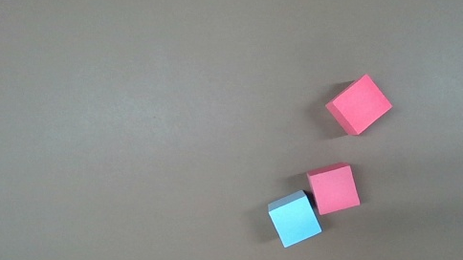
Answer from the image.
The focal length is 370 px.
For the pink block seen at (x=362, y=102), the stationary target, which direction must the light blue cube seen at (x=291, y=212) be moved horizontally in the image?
right
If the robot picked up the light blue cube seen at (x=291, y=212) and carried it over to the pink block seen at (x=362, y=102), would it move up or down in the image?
up
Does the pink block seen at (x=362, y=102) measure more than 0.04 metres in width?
Yes.
